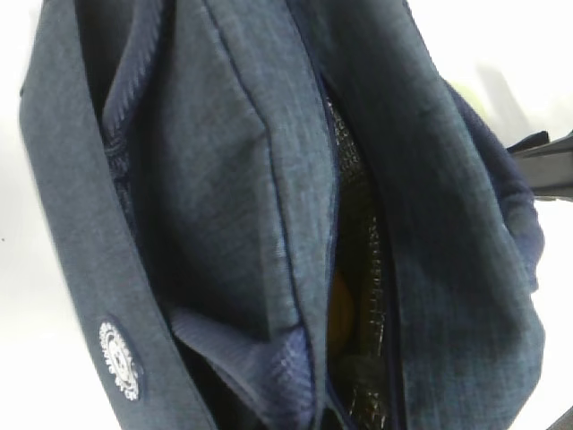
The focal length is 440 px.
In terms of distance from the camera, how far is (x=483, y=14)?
1.330ft

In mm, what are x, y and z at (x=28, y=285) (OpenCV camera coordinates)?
(-159, 50, 271)

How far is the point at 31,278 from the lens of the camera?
0.27m

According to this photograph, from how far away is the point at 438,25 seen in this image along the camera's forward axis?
38.7 cm

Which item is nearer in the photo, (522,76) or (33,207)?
(33,207)

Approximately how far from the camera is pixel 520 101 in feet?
1.33

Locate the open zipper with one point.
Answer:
(336,269)

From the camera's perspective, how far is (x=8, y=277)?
0.27 m

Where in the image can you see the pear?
[340, 313]

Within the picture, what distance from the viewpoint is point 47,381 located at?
0.890 feet

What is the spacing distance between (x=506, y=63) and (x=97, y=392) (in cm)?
42.6

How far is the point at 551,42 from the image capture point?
1.410 feet

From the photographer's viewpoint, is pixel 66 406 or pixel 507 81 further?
pixel 507 81

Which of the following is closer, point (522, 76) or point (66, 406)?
point (66, 406)

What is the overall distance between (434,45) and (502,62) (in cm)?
7.3

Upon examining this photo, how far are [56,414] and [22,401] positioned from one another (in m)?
0.02

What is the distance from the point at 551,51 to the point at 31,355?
0.50 m

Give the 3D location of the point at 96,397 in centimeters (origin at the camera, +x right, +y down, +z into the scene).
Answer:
(-12.2, 12.2, 28.2)

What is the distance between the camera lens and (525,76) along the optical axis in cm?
41.1
